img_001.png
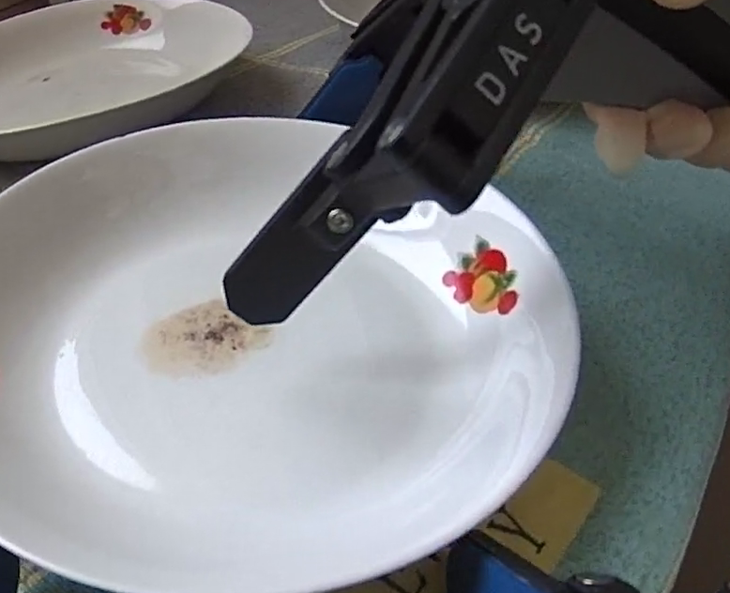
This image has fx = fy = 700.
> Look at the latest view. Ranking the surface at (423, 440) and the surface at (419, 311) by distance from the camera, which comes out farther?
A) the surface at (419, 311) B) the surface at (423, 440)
A
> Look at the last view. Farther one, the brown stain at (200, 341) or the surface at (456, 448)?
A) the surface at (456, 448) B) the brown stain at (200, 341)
B
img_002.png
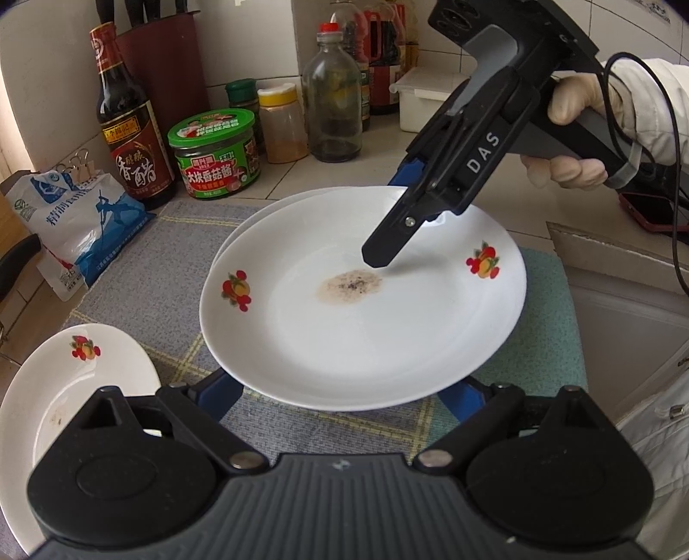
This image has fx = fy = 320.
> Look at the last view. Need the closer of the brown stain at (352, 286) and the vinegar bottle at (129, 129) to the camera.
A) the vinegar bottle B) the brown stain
B
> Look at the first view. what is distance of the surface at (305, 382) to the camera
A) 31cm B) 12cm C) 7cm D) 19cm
D
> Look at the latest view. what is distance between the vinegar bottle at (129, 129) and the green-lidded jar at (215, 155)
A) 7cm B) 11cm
B
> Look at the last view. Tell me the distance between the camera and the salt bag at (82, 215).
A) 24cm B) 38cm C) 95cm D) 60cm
A
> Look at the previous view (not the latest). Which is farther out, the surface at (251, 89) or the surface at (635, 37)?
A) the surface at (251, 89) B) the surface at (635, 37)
A
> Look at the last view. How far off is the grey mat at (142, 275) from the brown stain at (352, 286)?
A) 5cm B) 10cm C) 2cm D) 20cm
D
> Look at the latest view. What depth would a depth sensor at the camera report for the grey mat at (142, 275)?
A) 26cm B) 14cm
A
